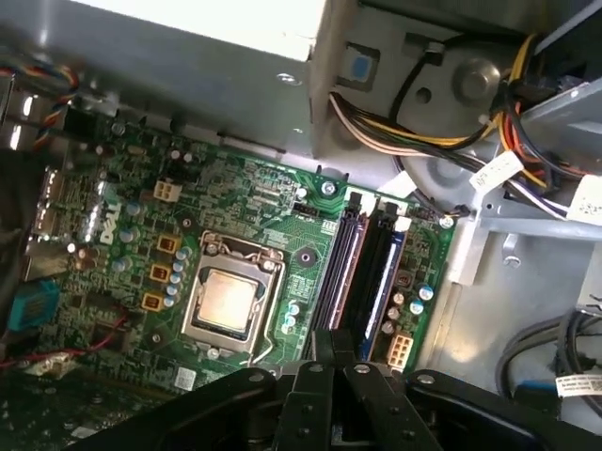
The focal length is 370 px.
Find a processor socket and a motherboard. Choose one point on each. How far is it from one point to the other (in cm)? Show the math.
Processor socket: at (239, 272), depth ≈ 22.0 cm
Motherboard: at (212, 254), depth ≈ 22.3 cm
Gap across the image ≈ 2.0 cm
Depth gap = 22.3 - 22.0 = 0.3 cm
Total distance = √(gap across the image² + depth gap²) = √(2.0² + 0.3²) = 2.0 cm
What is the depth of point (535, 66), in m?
0.177
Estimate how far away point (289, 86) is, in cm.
9.9
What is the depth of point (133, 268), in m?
0.228
